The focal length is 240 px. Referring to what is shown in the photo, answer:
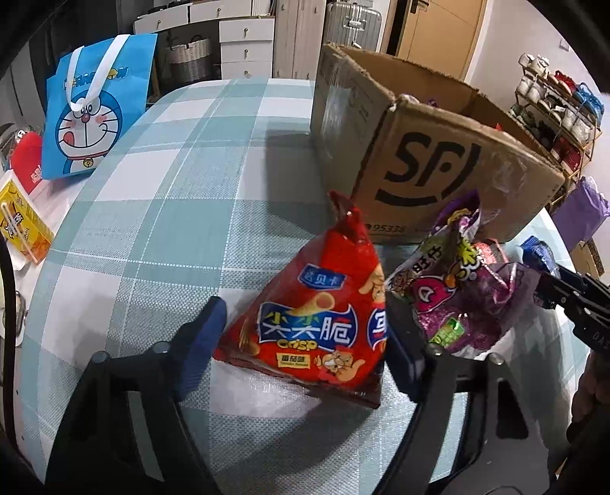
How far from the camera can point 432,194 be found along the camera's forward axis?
0.469 ft

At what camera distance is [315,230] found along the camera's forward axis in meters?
0.203

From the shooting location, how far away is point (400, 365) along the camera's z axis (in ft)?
0.231

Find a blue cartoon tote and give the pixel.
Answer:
(92, 114)

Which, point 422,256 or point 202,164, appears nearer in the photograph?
point 422,256

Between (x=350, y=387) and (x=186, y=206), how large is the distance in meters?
0.204

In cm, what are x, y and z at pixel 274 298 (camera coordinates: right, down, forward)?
(-1.0, 2.5, 9.6)

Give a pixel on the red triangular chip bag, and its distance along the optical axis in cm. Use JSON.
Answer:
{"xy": [324, 324], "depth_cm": 8.5}

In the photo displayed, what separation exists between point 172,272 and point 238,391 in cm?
10.4

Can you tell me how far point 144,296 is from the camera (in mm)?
152

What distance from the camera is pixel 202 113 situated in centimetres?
33.2

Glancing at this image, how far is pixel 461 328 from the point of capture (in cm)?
12.7

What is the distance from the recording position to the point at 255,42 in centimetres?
139.3

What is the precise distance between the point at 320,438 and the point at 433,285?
0.412ft

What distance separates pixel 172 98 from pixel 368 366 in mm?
550

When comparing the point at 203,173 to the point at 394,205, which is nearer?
the point at 394,205

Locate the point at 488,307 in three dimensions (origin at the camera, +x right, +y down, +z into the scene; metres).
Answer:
(0.129, 0.046, 0.114)

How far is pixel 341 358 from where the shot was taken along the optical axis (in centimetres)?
8.0

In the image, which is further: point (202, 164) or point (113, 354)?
point (202, 164)
